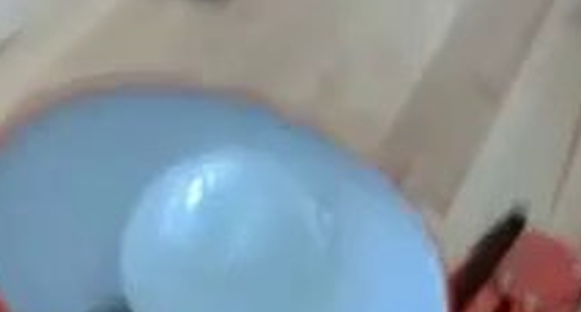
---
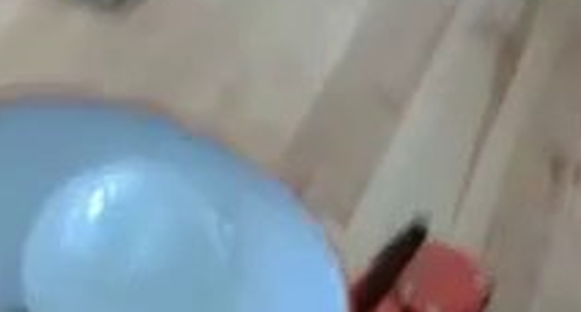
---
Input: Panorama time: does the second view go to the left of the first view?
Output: no
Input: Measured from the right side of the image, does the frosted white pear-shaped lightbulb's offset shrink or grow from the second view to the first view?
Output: shrink
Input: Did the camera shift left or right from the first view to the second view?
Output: right
